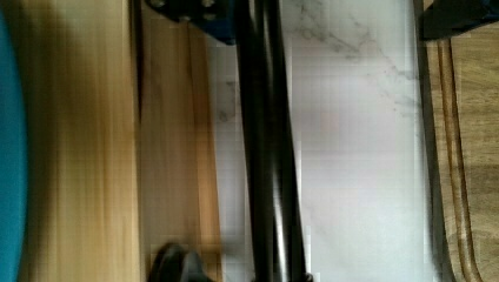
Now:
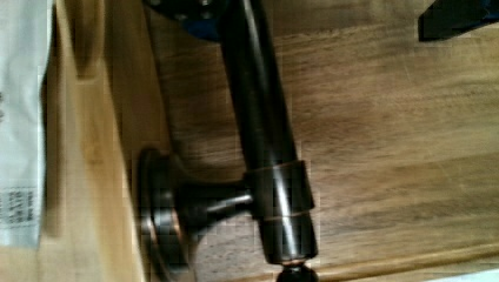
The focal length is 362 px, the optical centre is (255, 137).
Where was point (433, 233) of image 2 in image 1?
out of view
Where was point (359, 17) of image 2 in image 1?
out of view
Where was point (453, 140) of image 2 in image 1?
out of view
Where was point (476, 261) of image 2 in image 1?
out of view
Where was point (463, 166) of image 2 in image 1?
out of view
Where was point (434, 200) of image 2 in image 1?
out of view
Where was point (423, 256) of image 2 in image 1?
out of view
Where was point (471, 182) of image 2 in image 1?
out of view
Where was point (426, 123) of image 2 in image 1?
out of view
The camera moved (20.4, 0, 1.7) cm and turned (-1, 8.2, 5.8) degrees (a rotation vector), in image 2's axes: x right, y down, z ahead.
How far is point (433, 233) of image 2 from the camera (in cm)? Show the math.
In image 1: out of view, so can't triangulate
Depth ~ 20.8 cm
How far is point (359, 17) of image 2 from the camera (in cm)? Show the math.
In image 1: out of view, so can't triangulate
Depth ~ 22.0 cm
